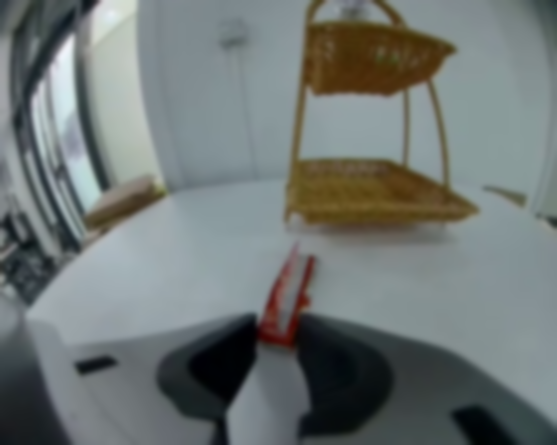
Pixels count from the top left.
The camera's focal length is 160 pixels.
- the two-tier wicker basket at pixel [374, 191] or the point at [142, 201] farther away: The point at [142, 201].
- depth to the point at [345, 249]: 0.174 metres.
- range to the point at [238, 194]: 0.398 metres.
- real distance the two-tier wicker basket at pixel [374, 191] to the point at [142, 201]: 0.657 metres.
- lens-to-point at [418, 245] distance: 0.160 metres.
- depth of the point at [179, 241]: 0.232 metres.
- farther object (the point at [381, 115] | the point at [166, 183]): The point at [166, 183].
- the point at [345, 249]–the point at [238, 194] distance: 0.300 metres.
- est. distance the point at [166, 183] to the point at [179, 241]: 0.497 metres.
